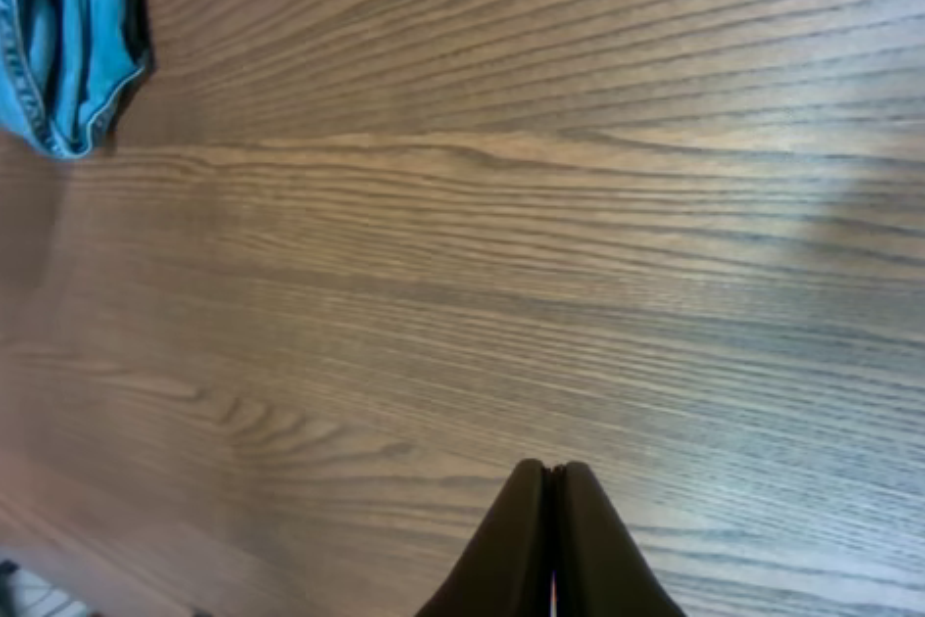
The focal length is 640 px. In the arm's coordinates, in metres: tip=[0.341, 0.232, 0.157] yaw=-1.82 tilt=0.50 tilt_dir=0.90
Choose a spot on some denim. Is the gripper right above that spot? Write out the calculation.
Denim: pixel (40, 55)
Where the gripper would land: (751, 265)
Offset right in the picture ≈ -0.410 m
Offset up in the picture ≈ 0.089 m
Picture right, in the arm's axes = (cos(yaw), sin(yaw)) = (cos(-1.82), sin(-1.82)) = (-0.247, -0.969)
Picture up, in the arm's axes = (-sin(yaw), cos(yaw)) = (0.969, -0.247)
Move = offset right · picture right + offset up · picture up = -0.410 · (-0.247, -0.969) + 0.089 · (0.969, -0.247) = (0.188, 0.375) m
New position = tip + move = (0.341, 0.232) + (0.188, 0.375) = (0.529, 0.607) m
Length of the move = √(0.188² + 0.375²) = 0.419 m
Lined up (within 0.02 m)? 0.419 ≥ 0.02, so no
